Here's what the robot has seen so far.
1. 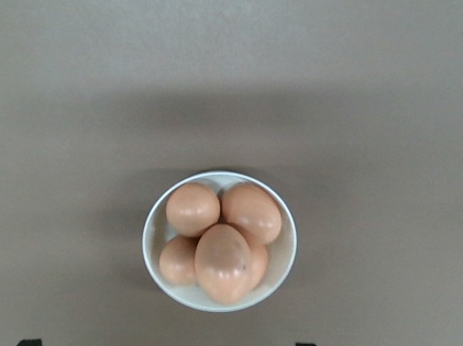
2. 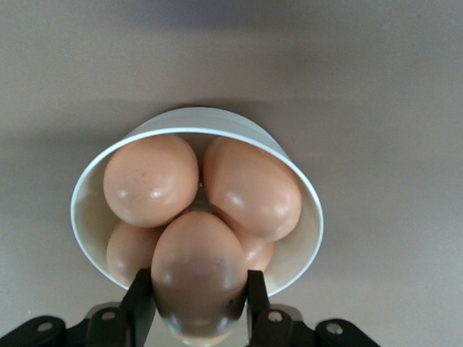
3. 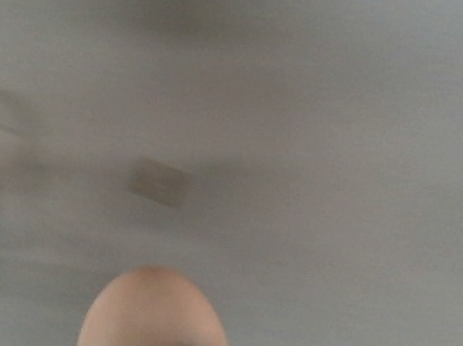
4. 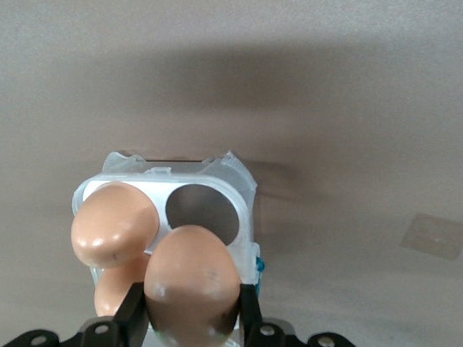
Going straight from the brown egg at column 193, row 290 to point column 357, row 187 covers 105 millimetres.
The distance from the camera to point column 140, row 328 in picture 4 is 139 millimetres.
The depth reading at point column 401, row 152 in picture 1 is 370 millimetres.
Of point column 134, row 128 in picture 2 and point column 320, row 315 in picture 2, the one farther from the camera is point column 320, row 315 in picture 2.
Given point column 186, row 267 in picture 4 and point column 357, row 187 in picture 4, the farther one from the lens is point column 357, row 187 in picture 4.
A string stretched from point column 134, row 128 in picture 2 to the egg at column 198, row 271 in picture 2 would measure 88 millimetres.
